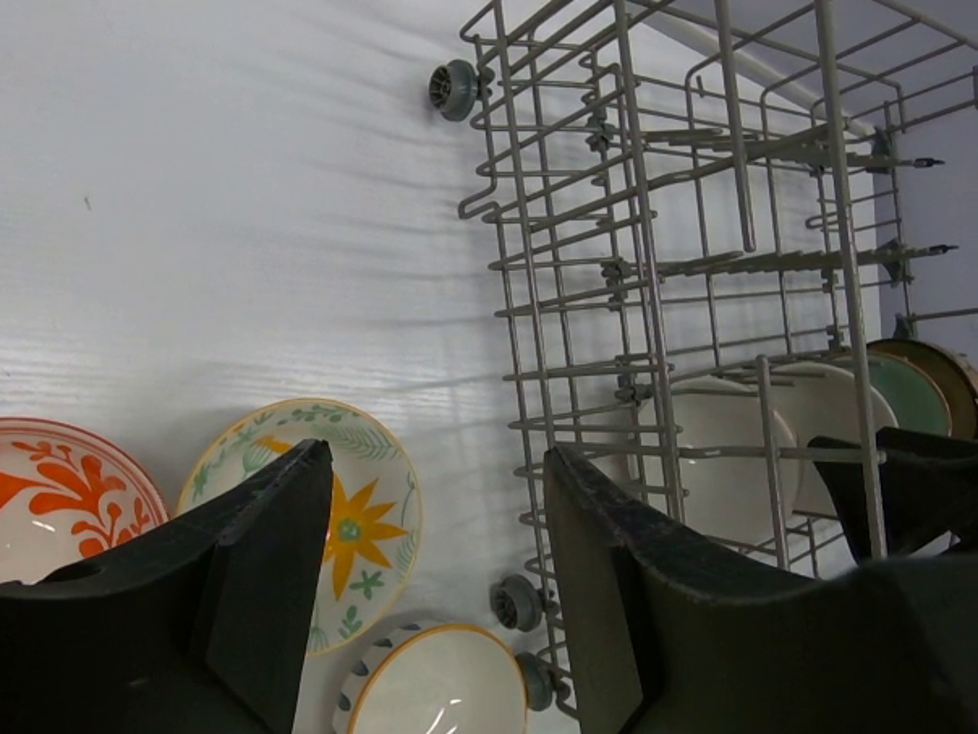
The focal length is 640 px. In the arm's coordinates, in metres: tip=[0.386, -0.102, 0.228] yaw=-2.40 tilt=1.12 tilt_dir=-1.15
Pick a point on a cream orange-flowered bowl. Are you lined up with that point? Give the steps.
Cream orange-flowered bowl: at (41, 495)
Going straight down, the gripper lands at: (240, 462)
Error right in the picture ≈ -0.080 m
Error up in the picture ≈ -0.015 m
Picture right, in the arm's axes = (cos(yaw), sin(yaw)) = (cos(-2.40), sin(-2.40)) = (-0.737, -0.675)
Picture up, in the arm's axes = (-sin(yaw), cos(yaw)) = (0.675, -0.737)
Move = error right * picture right + error up * picture up = -0.080 * (-0.737, -0.675) + (-0.015) * (0.675, -0.737) = (0.049, 0.065) m
Target = tip + move = (0.386, -0.102) + (0.049, 0.065) = (0.435, -0.037) m
Length of the move = sqrt(0.049^2 + 0.065^2) = 0.081 m
Lined up (within 0.02 m)? 0.081 >= 0.02, so no
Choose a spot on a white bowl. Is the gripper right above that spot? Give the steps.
White bowl: at (433, 694)
Going straight down, the gripper lands at: (240, 462)
Error right in the picture ≈ 0.115 m
Error up in the picture ≈ -0.131 m
Picture right, in the arm's axes = (cos(yaw), sin(yaw)) = (cos(-2.40), sin(-2.40)) = (-0.737, -0.675)
Picture up, in the arm's axes = (-sin(yaw), cos(yaw)) = (0.675, -0.737)
Move = error right * picture right + error up * picture up = 0.115 * (-0.737, -0.675) + (-0.131) * (0.675, -0.737) = (-0.173, 0.019) m
Target = tip + move = (0.386, -0.102) + (-0.173, 0.019) = (0.213, -0.083) m
Length of the move = sqrt((-0.173)^2 + 0.019^2) = 0.174 m
Lined up (within 0.02 m)? 0.174 >= 0.02, so no
